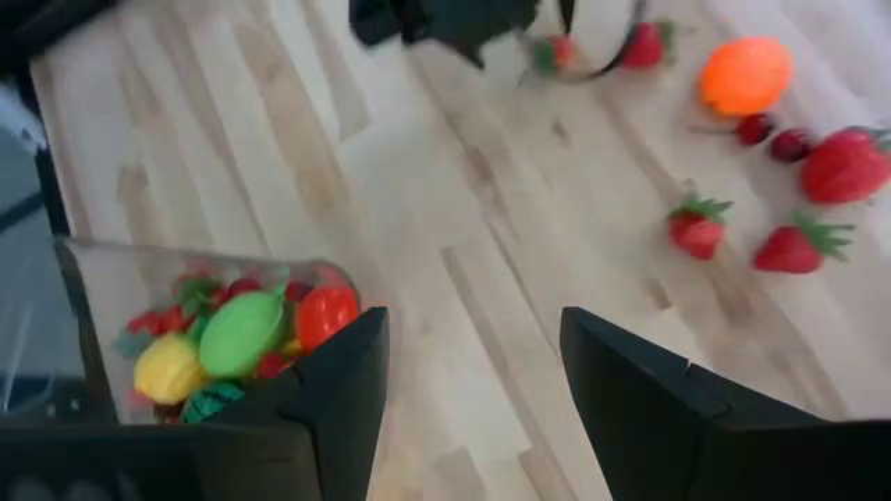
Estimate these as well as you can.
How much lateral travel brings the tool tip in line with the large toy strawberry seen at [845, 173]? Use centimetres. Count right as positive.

23.6

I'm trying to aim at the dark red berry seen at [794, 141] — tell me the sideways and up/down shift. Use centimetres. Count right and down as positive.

22.4, -1.7

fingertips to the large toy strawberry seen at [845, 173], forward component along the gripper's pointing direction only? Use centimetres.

17.9

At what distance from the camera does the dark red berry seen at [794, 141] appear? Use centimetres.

30.1

